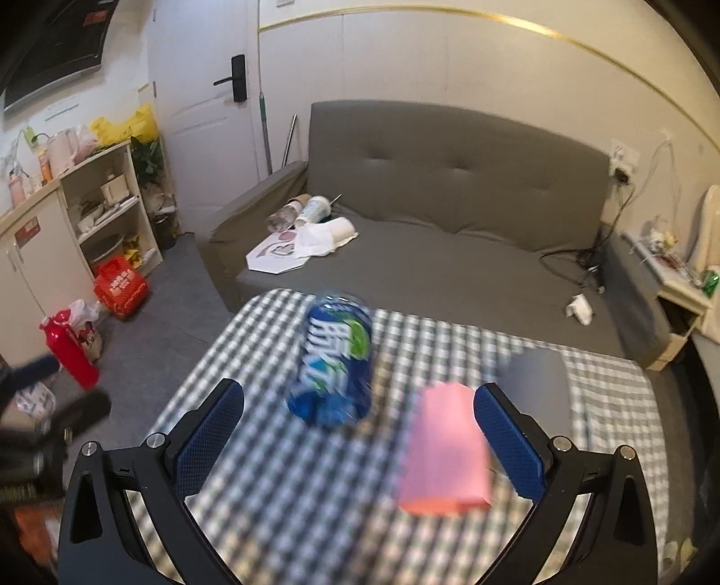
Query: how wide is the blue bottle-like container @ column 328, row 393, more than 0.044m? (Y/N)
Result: Y
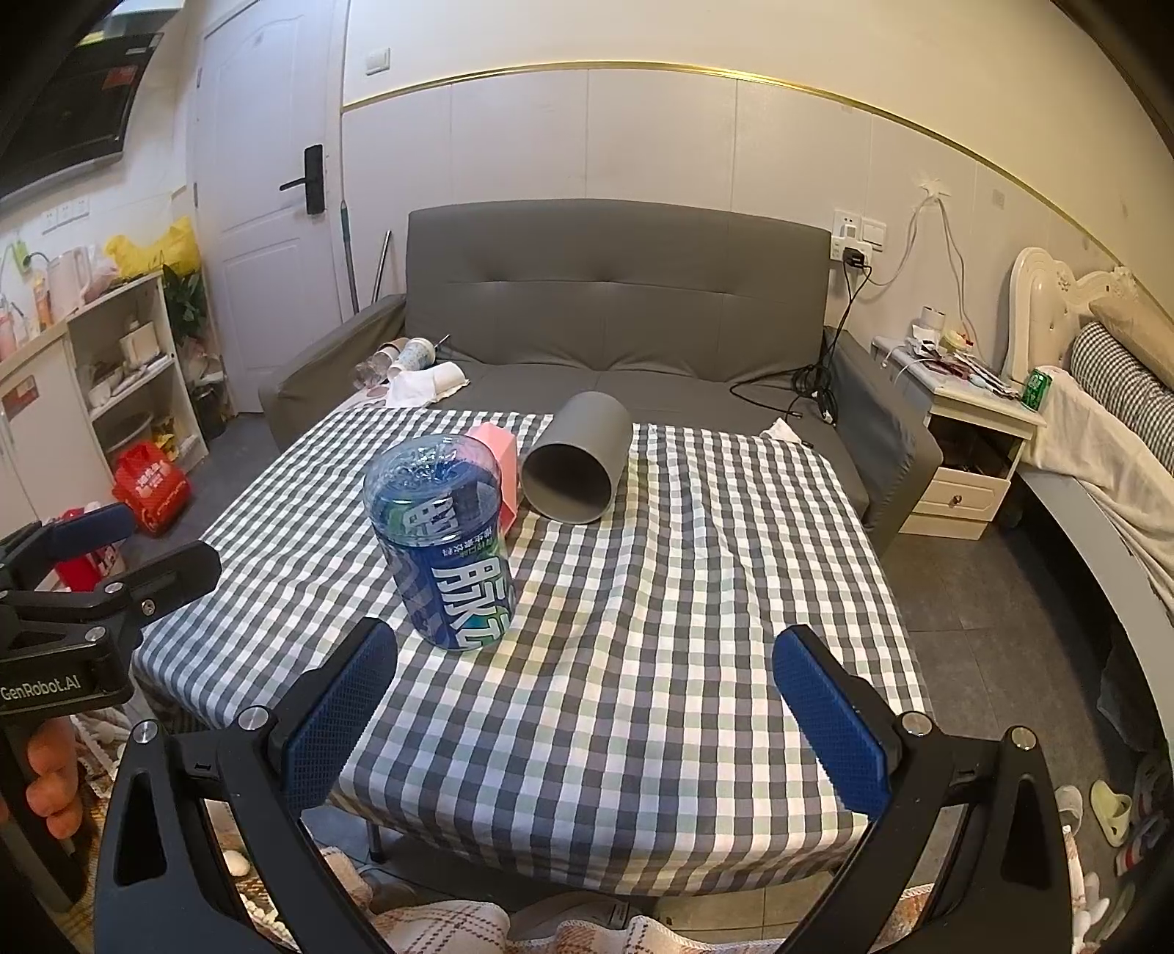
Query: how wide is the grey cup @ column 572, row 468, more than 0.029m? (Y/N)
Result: Y
